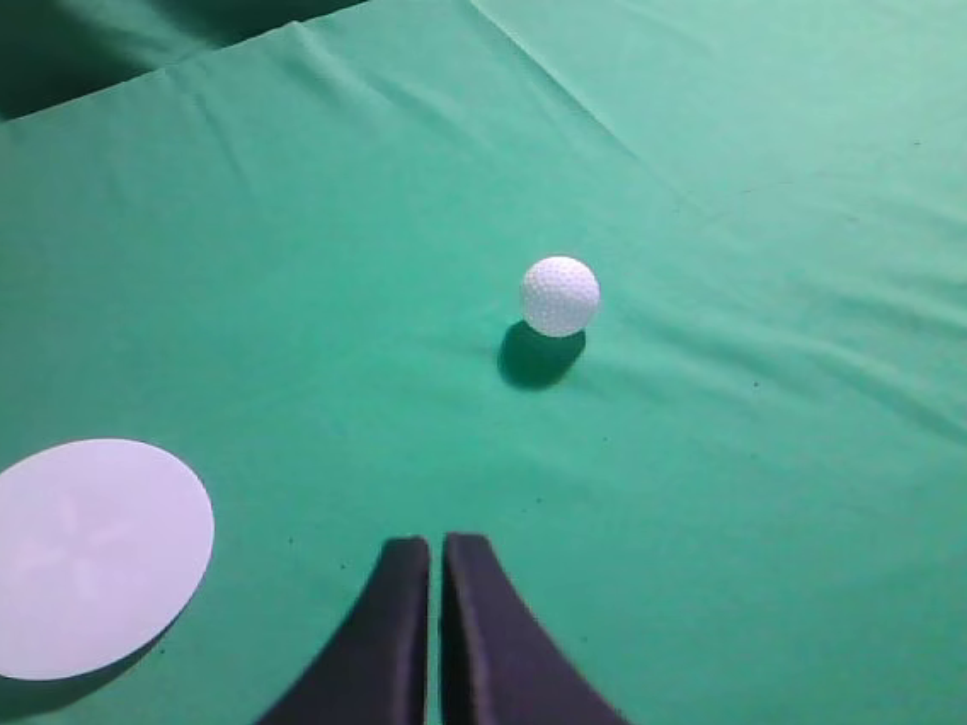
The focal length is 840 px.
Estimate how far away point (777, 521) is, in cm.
34.9
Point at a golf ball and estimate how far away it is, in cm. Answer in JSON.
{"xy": [562, 296], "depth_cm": 40.2}
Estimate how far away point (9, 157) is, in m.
0.607
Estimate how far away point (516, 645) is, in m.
0.087
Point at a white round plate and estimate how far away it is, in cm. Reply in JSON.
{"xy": [77, 553], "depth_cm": 37.5}
